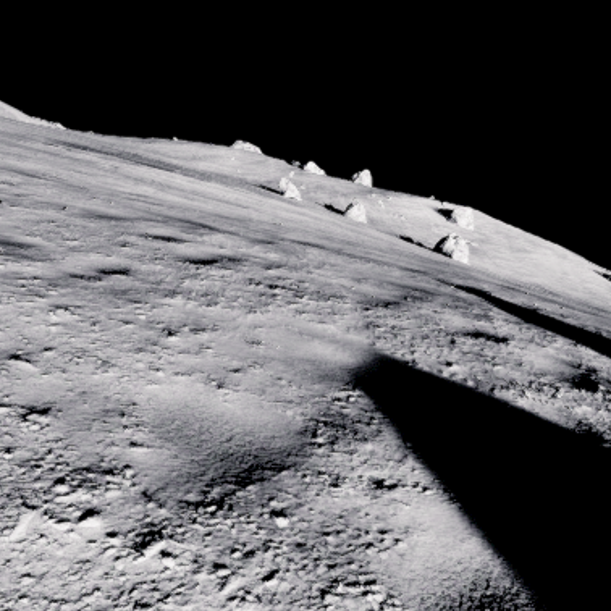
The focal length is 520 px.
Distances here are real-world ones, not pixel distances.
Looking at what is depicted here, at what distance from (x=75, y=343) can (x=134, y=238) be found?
3.45 meters

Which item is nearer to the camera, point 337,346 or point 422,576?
point 422,576

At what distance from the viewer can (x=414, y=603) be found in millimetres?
1940

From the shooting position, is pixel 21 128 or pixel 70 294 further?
pixel 21 128

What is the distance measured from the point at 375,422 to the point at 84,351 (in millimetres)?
1820

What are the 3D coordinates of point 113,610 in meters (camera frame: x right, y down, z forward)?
(-0.59, 0.92, 1.61)

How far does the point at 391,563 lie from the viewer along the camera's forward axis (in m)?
2.10

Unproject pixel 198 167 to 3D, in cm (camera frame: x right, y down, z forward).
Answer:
(-1517, -1949, 7026)

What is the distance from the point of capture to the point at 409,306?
252 inches

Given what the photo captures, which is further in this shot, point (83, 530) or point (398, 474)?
point (398, 474)

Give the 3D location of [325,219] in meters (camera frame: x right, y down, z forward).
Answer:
(0.80, -3.69, 21.68)

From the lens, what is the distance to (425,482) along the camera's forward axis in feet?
8.90

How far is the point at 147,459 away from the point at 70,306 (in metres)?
1.92

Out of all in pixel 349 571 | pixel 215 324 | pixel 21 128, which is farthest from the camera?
pixel 21 128

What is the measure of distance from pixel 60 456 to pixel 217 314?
2318 mm

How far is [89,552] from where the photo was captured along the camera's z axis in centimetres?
177

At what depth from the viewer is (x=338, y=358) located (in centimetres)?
410

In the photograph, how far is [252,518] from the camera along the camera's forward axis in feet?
6.97

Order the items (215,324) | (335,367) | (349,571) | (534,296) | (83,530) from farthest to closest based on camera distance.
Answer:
(534,296) > (215,324) > (335,367) > (349,571) > (83,530)

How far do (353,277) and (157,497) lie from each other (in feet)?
17.9

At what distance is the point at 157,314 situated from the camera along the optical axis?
404 centimetres

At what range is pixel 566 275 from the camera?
219 feet

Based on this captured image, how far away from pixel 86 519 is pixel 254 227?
9089mm
